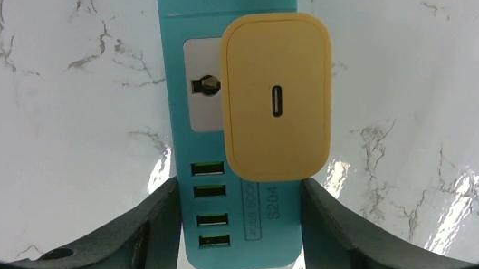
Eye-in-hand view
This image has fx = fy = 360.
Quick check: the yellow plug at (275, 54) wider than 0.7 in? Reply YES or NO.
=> YES
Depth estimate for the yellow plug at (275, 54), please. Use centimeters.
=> about 9.8 cm
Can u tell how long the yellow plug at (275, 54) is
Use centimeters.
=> about 4.8 cm
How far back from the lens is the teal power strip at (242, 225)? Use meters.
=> about 0.136 m
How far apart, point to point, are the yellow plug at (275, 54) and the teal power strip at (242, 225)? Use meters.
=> about 0.068 m
